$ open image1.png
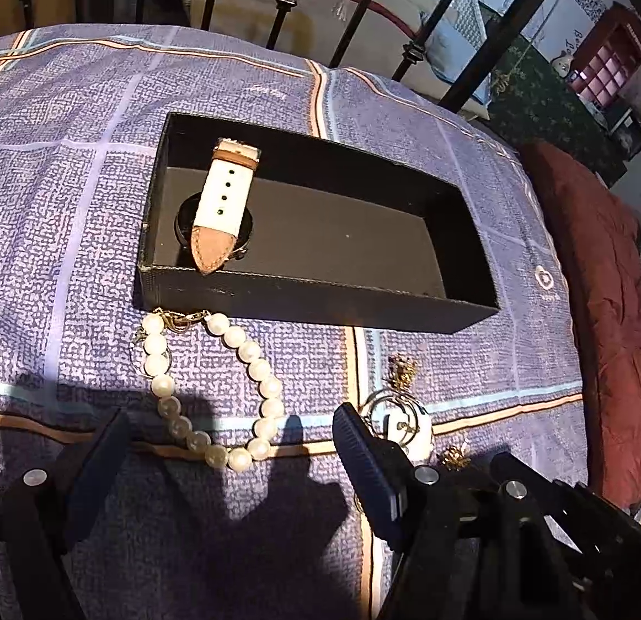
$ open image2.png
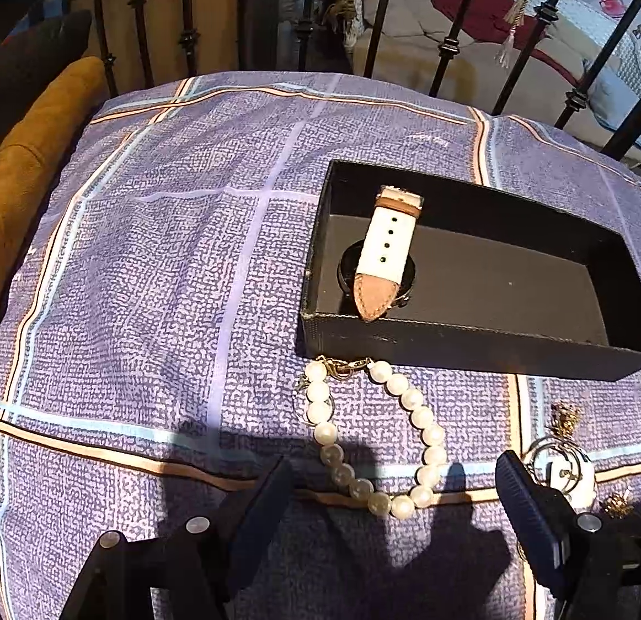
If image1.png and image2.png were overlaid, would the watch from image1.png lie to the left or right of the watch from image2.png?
Left
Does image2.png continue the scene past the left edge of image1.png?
Yes
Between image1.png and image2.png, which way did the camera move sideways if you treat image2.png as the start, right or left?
Right
